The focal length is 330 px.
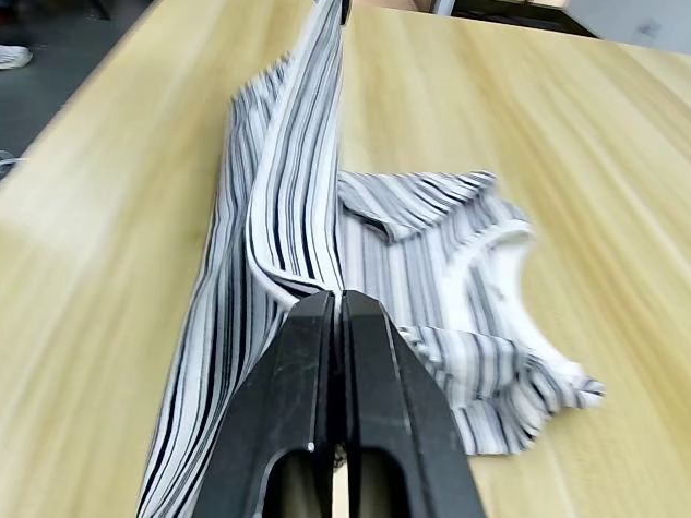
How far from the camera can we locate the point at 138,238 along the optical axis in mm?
256

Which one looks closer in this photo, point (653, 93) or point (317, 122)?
point (317, 122)

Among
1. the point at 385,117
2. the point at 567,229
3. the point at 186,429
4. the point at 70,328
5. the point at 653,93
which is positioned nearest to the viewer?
the point at 186,429

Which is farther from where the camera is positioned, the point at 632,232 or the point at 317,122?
the point at 632,232

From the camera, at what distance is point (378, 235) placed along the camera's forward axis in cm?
27.3

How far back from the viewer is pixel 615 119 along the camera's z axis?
46.5 centimetres

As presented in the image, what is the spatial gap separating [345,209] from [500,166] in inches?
7.67

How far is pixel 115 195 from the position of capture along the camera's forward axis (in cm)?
28.0

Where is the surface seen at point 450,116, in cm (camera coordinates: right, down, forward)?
(13.0, -17.7, 42.6)

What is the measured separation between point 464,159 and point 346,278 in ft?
0.718

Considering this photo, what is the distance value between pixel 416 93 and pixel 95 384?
0.463 m

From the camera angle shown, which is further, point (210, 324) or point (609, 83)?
point (609, 83)

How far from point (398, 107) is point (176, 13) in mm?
376

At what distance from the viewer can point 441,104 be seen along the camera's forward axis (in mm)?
442

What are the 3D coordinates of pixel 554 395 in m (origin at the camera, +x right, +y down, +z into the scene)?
(0.120, 0.079, 0.188)

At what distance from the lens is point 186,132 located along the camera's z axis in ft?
1.130

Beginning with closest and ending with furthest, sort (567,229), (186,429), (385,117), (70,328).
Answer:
(186,429), (70,328), (567,229), (385,117)

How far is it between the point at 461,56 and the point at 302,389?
2.044ft

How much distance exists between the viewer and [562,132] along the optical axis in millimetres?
428

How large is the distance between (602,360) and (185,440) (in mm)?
272

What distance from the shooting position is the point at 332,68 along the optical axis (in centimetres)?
17.3

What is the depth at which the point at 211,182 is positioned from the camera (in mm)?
304

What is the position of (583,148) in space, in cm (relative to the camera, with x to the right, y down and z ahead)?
(28.6, -13.2, 40.8)
